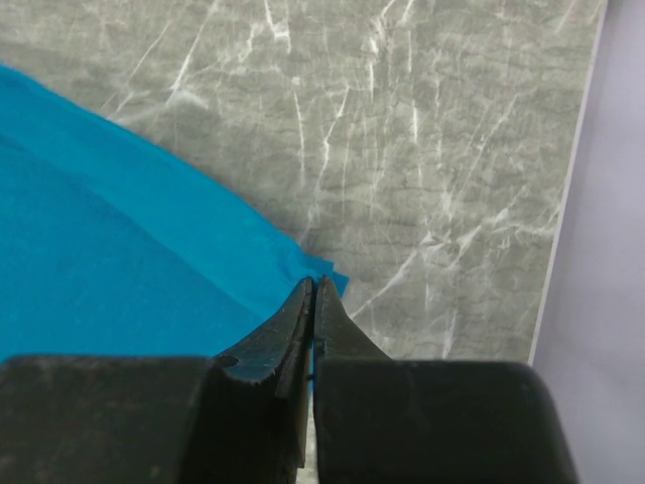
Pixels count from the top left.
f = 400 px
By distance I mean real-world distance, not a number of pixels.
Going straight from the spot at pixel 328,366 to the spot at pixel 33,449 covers 2.3 centimeters.
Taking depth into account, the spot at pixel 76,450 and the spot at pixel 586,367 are 28.9 centimeters apart.
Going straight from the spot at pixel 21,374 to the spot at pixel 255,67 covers 23.4 centimeters.
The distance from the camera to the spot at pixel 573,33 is 26.6 centimeters.
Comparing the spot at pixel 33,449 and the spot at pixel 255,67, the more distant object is the spot at pixel 255,67.
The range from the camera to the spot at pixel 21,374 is 3.3 centimeters.
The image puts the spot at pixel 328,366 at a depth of 3.4 centimeters.
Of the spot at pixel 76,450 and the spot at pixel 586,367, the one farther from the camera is the spot at pixel 586,367.
